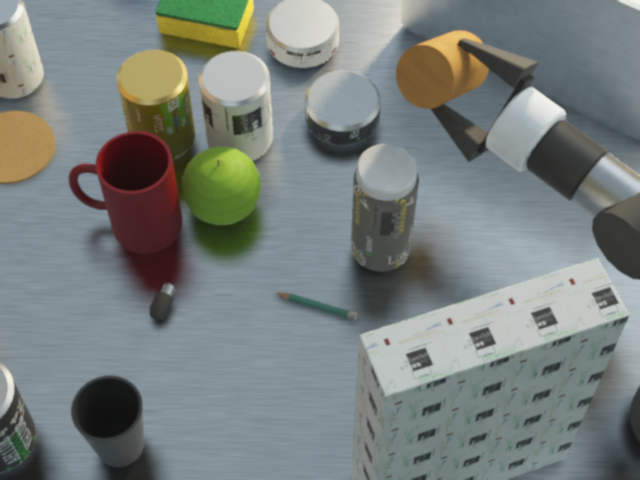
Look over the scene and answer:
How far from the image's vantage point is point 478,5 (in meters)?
1.349

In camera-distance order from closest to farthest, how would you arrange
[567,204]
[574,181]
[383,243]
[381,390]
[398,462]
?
1. [381,390]
2. [398,462]
3. [574,181]
4. [383,243]
5. [567,204]

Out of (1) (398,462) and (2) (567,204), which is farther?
(2) (567,204)

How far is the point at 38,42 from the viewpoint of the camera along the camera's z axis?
1460 mm

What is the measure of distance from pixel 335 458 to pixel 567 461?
22.3 cm

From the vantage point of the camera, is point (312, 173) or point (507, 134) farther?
point (312, 173)

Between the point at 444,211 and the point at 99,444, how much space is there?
0.455 m

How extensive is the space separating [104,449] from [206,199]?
0.285 metres

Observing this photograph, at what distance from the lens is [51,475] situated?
1.179m

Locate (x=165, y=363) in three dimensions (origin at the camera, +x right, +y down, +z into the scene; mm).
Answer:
(-155, 124, 1241)

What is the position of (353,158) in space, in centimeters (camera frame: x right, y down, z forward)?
(3.7, -9.1, 137.2)

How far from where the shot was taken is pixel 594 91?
135.5 centimetres

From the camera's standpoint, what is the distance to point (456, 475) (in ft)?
3.647

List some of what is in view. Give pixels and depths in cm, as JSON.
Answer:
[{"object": "can", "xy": [302, 32], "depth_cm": 142.2}, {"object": "jar", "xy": [383, 207], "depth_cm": 118.5}]

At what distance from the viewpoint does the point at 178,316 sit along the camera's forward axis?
1.268m

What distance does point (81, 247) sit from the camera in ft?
4.303

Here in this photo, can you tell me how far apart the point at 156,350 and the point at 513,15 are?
520 mm

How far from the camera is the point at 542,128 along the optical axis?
44.61 inches
